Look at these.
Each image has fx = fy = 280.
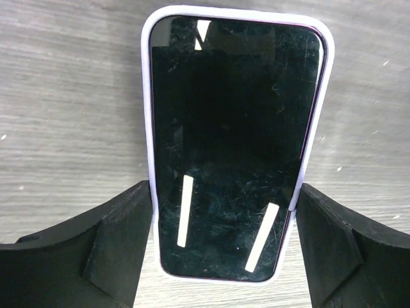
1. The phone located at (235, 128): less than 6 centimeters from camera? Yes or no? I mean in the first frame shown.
no
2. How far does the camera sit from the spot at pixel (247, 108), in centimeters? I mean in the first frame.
Close to 11.4 centimeters.
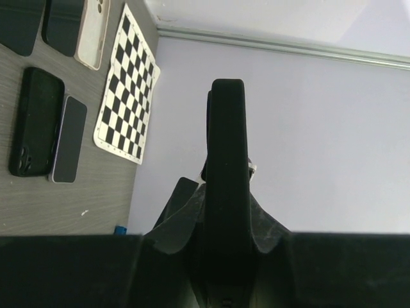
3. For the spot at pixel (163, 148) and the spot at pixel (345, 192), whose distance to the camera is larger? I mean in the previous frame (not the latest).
The spot at pixel (345, 192).
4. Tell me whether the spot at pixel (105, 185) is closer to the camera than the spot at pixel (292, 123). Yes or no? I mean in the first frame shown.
no
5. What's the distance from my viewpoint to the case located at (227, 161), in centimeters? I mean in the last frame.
Approximately 9.2 centimeters.
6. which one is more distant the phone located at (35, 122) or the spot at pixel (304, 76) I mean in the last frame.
I'd go with the spot at pixel (304, 76).
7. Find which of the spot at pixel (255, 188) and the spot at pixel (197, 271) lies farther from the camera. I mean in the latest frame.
The spot at pixel (255, 188) is farther.
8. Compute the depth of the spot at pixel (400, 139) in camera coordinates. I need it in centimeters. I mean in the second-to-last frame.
Maybe 20.0 centimeters.
